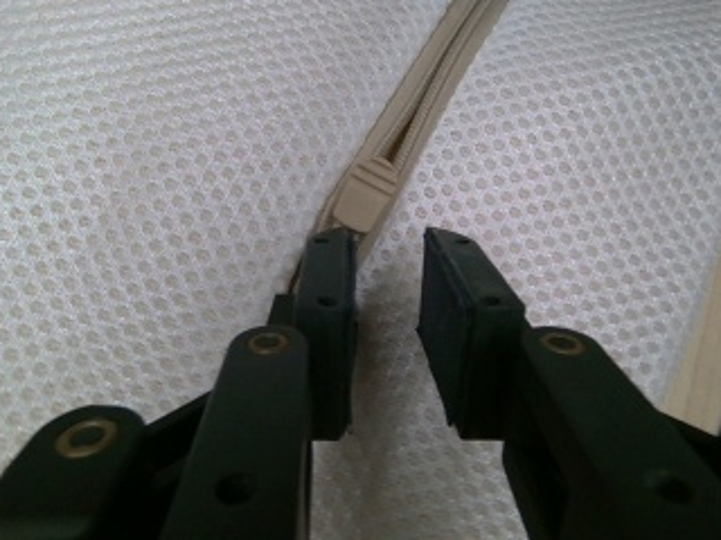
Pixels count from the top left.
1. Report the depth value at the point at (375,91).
12.2 cm
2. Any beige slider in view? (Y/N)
Y
